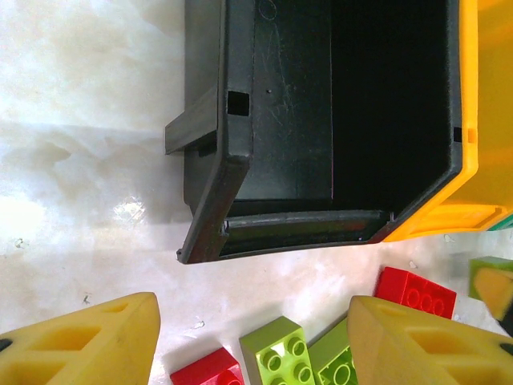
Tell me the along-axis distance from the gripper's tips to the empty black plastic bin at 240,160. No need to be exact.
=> 19 mm
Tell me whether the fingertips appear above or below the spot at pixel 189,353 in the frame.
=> above
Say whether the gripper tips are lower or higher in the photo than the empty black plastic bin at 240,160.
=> lower
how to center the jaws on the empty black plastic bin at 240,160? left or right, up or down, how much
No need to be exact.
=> 4 mm left / 40 mm up
